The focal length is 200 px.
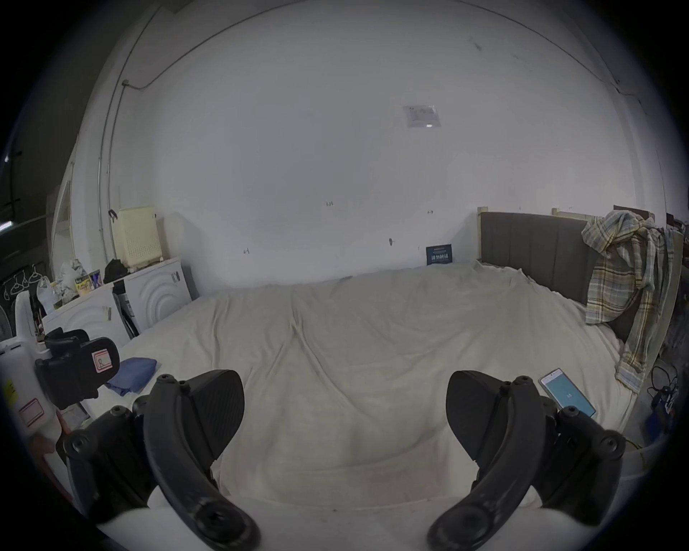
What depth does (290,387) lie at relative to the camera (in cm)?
42.5

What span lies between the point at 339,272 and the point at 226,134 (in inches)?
51.95

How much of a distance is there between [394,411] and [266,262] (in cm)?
123.6

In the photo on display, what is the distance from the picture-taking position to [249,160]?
45.03 inches

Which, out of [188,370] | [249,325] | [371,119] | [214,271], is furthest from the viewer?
[214,271]

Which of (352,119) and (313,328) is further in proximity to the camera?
(352,119)

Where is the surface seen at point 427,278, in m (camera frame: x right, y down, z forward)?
(0.414, 0.016, 0.959)

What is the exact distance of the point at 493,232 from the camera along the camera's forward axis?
0.907m

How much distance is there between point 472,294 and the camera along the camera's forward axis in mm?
685

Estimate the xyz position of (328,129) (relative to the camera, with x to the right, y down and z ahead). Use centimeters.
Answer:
(-10.1, -90.6, 105.3)

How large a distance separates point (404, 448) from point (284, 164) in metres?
1.420

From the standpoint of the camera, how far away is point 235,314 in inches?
34.59

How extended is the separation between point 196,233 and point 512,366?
1.922 meters

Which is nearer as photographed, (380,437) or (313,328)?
(380,437)

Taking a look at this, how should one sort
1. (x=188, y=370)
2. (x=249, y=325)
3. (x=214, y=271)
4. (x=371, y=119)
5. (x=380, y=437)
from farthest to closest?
1. (x=214, y=271)
2. (x=371, y=119)
3. (x=249, y=325)
4. (x=188, y=370)
5. (x=380, y=437)

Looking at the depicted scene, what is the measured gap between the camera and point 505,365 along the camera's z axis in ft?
1.120

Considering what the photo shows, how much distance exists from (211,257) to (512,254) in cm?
193.2

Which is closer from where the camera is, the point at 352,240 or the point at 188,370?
the point at 188,370

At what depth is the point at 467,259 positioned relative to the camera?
119.5 centimetres

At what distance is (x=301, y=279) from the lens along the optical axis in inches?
52.66

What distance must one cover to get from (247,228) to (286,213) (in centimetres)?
30.9

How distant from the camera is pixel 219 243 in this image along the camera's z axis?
1.328 metres

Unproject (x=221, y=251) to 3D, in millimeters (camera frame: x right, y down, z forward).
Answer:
(-915, -179, 1344)
